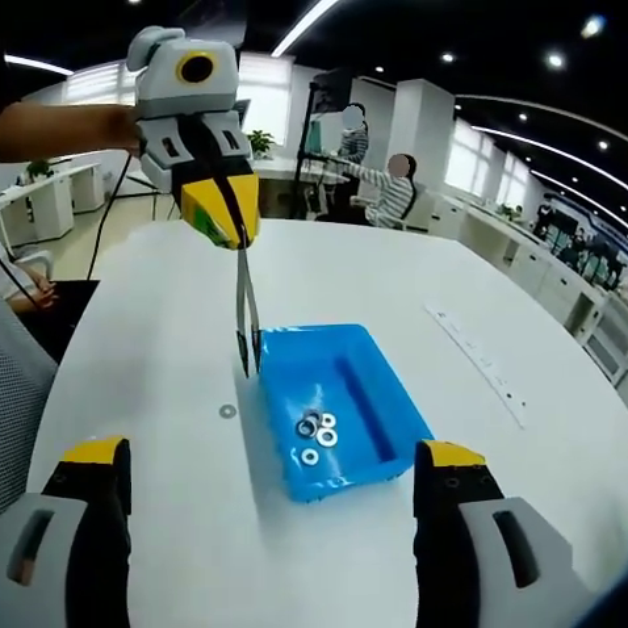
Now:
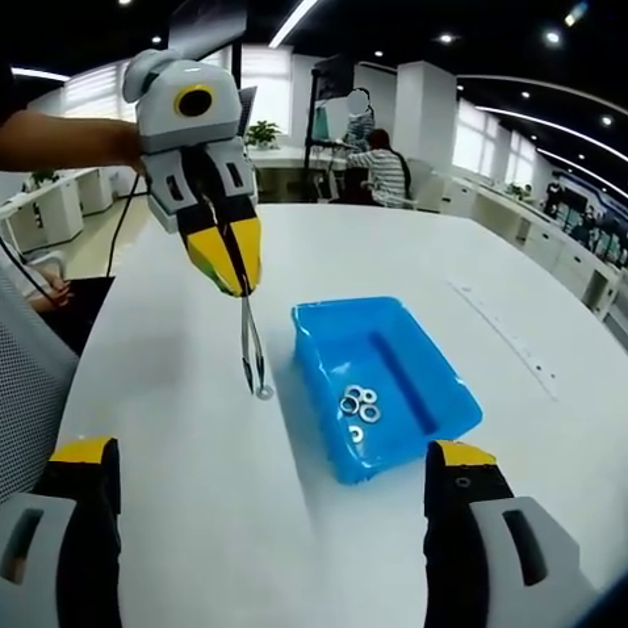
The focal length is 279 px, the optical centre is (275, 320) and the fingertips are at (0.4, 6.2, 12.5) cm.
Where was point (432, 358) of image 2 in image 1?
[392, 386]
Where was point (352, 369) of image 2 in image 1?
[313, 394]
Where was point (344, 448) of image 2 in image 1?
[299, 470]
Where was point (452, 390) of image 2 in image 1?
[409, 419]
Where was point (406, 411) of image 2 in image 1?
[365, 436]
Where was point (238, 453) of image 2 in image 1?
[200, 469]
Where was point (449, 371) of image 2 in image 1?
[407, 400]
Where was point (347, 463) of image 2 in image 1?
[301, 483]
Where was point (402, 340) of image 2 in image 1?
[365, 367]
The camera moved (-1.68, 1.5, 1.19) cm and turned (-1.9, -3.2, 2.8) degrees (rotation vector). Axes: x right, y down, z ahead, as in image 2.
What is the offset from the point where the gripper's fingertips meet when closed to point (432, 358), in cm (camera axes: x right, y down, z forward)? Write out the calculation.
Match in image 1: (392, 386)
Lens distortion: too large to triangulate
Estimated depth ≈ 22.5 cm
Right of the camera ≈ 14.4 cm
Down from the camera ≈ 3.4 cm
From the fingertips = (right, down, depth) - fingertips = (14.4, 3.4, 22.5) - (0.4, 6.2, 12.5) = (14.0, -2.8, 10.0) cm
Between the fingers? no
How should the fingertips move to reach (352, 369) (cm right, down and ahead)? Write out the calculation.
Match in image 1: (313, 394)
Lens distortion: too large to triangulate
Estimated depth ≈ 27.0 cm
Right of the camera ≈ 7.7 cm
Down from the camera ≈ 5.0 cm
From the fingertips = (right, down, depth) - fingertips = (7.7, 5.0, 27.0) - (0.4, 6.2, 12.5) = (7.3, -1.2, 14.5) cm
Between the fingers? no
